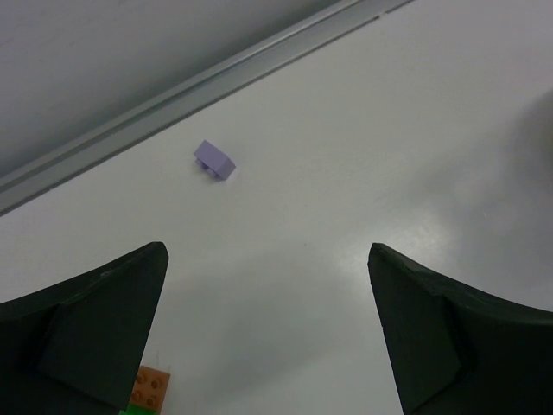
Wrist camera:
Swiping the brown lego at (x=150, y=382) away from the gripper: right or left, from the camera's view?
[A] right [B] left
[B]
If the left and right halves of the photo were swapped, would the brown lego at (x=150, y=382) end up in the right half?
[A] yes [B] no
[A]
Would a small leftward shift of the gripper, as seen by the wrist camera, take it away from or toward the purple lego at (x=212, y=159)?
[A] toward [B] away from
[A]
